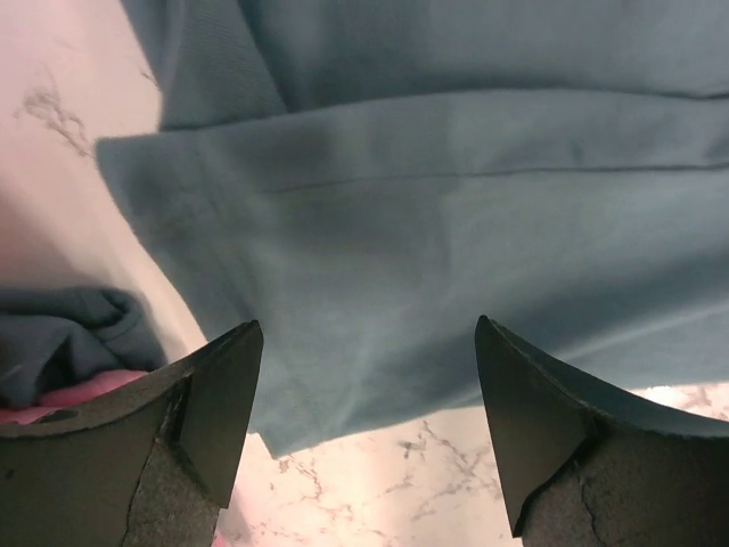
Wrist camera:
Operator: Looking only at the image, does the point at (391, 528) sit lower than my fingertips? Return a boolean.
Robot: true
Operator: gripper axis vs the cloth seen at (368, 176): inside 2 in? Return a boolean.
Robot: true
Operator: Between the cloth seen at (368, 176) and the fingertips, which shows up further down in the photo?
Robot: the fingertips
